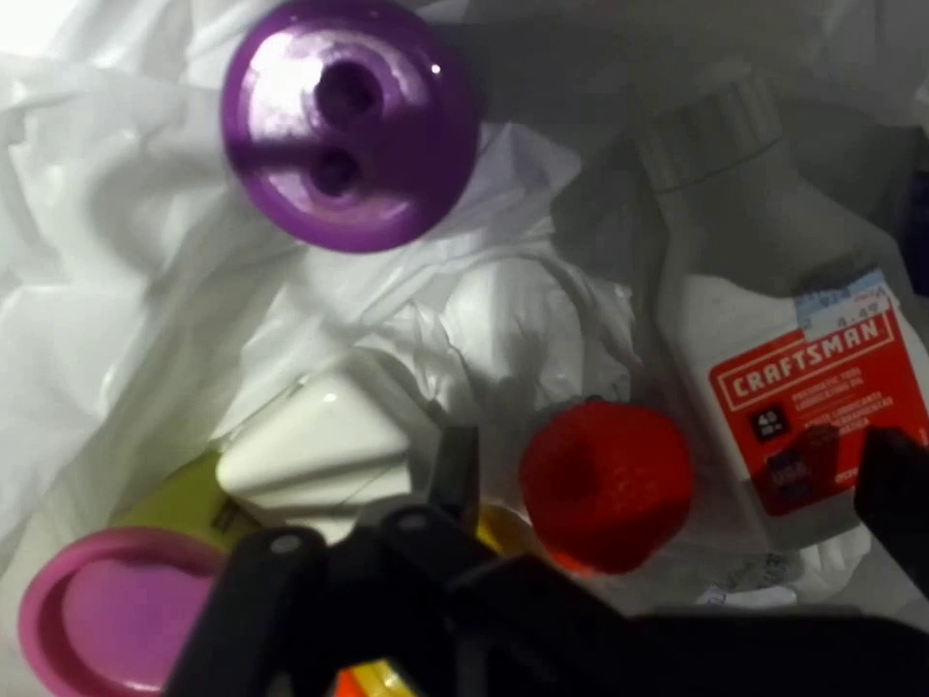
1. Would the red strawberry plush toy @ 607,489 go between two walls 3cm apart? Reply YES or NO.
NO
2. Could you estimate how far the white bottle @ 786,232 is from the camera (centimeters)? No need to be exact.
16
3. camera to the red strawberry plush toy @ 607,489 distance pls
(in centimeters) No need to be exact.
17
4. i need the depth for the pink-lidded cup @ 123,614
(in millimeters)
156
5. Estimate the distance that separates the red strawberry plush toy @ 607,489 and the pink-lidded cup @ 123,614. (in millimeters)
111
